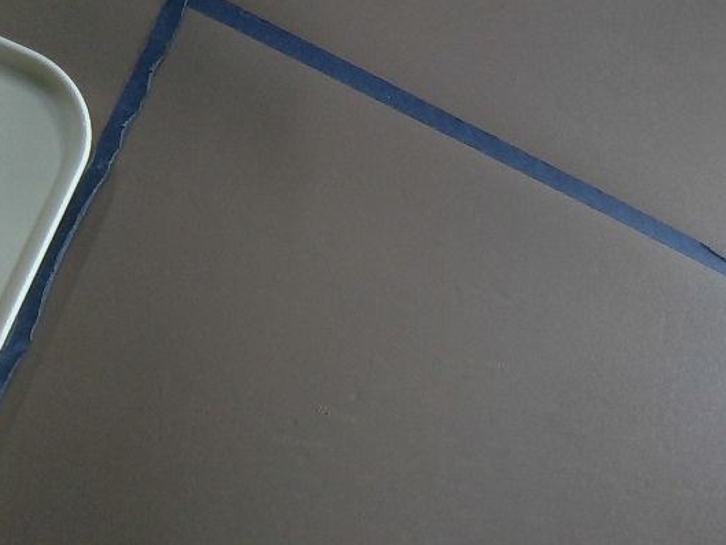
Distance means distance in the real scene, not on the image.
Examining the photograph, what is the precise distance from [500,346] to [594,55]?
156mm

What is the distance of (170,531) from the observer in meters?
0.282

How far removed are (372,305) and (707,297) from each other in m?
0.184

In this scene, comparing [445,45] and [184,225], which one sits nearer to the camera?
[184,225]

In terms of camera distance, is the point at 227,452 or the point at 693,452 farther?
the point at 693,452

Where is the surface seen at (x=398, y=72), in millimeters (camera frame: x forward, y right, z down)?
(300, 17, -95)

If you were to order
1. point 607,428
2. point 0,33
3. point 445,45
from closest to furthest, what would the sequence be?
point 0,33 < point 445,45 < point 607,428

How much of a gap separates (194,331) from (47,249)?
68 millimetres

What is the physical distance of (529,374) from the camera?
0.315 meters

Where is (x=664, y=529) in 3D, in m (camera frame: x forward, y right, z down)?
(0.332, 0.159, 0.135)

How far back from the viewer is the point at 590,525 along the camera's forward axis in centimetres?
32.3

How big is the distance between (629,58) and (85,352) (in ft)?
0.974

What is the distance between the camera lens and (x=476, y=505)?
31.0cm

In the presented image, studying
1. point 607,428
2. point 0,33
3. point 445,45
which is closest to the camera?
point 0,33

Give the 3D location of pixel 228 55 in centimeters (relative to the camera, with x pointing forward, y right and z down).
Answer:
(28.4, -5.9, -9.6)

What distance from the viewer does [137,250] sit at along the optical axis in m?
0.277

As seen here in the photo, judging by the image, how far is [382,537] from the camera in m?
0.301

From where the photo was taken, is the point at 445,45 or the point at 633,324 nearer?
the point at 445,45

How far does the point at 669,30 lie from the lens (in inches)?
12.95

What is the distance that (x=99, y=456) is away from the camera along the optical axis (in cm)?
27.5

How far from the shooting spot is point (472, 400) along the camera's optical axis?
0.310m

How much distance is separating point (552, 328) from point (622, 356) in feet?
0.139

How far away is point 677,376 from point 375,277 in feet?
0.565
